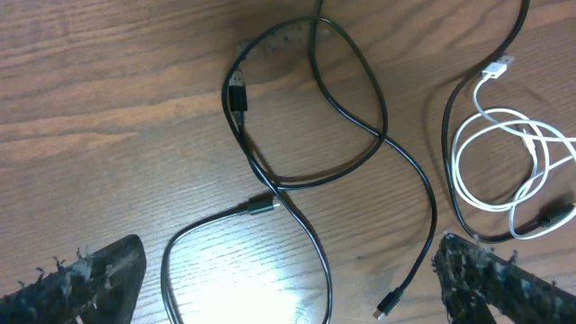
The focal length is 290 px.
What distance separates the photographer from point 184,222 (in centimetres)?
25.0

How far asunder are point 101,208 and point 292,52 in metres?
0.21

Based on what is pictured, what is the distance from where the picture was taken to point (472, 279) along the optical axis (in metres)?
0.07

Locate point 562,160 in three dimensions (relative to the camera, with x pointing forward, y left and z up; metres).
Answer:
(0.283, -0.270, 0.000)

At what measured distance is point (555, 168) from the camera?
11.18 inches

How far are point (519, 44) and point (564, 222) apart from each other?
0.18m

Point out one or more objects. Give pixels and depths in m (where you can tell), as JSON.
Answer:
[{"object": "white cable", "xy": [531, 135]}, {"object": "dark plug", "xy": [236, 94], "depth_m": 0.245}]

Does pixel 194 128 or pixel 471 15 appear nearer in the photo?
pixel 194 128

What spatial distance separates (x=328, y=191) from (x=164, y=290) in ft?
0.55

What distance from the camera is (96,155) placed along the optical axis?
24.0 centimetres

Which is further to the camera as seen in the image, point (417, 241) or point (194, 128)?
point (417, 241)

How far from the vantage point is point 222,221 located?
0.832ft

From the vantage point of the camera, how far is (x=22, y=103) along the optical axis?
0.761ft

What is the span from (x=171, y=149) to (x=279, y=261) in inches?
5.32

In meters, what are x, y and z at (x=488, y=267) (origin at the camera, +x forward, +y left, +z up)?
(0.072, -0.050, -0.027)

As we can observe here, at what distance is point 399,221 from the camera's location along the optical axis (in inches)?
10.63

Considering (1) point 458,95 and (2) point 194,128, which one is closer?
(2) point 194,128

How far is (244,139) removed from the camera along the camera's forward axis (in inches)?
9.85
